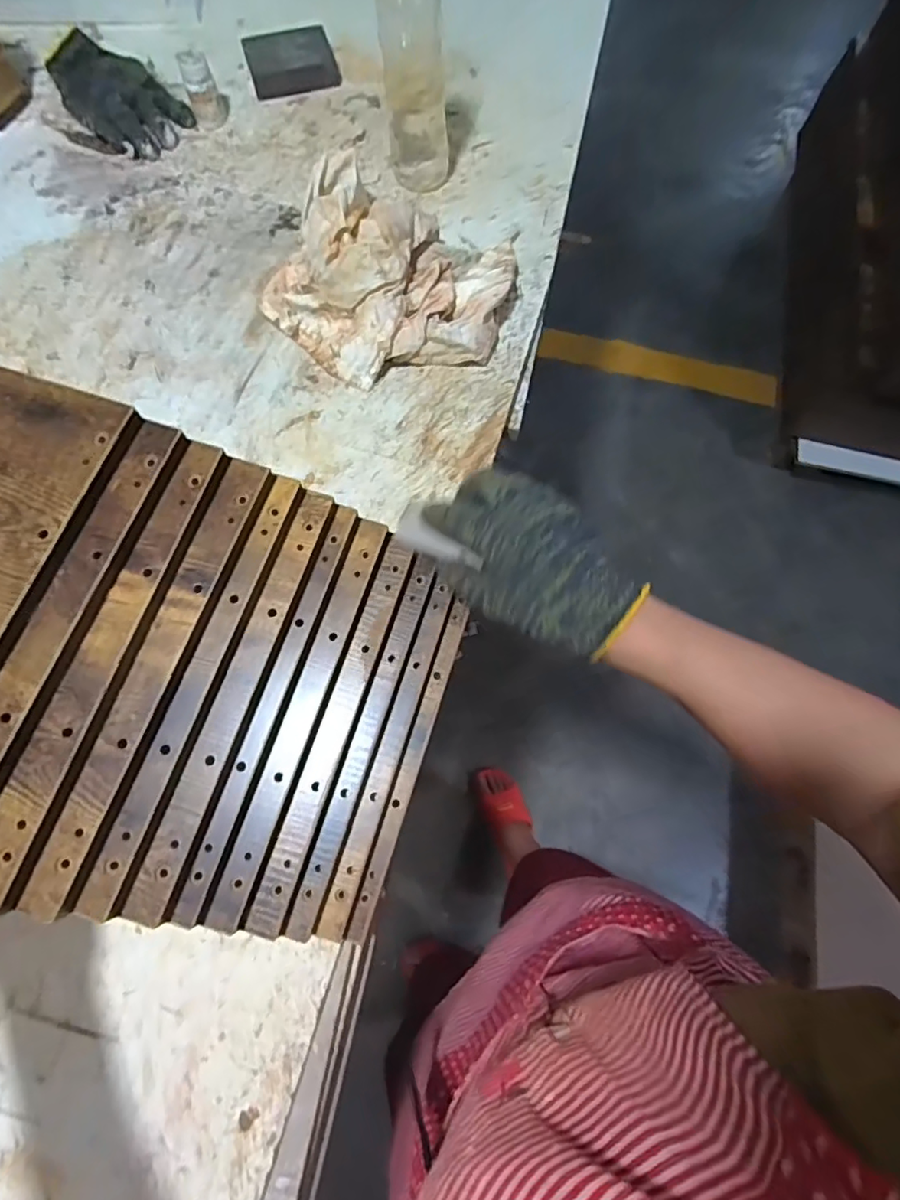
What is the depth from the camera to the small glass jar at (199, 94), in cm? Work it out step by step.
Edge pixels: (183, 50), (218, 127)
Real size across the view ≈ 9.2 cm
Size in the image = √((218 − 183)² + (127 − 50)²) = 85 px
Focal length ≈ 550 px
Distance from the camera = focal length × real size / size in the image = 550 × 9.2 / 85 = 59.5 cm
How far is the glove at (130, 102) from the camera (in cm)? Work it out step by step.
Edge pixels: (58, 44), (173, 149)
Real size across the view ≈ 17.4 cm
Size in the image = √((173 − 58)² + (149 − 44)²) = 156 px
Distance from the camera = focal length × real size / size in the image = 550 × 17.4 / 156 = 61.3 cm
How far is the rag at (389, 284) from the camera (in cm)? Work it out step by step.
Edge pixels: (300, 233), (495, 349)
Real size across the view ≈ 21.7 cm
Size in the image = √((495 − 300)² + (349 − 233)²) = 227 px
Distance from the camera = focal length × real size / size in the image = 550 × 21.7 / 227 = 52.6 cm
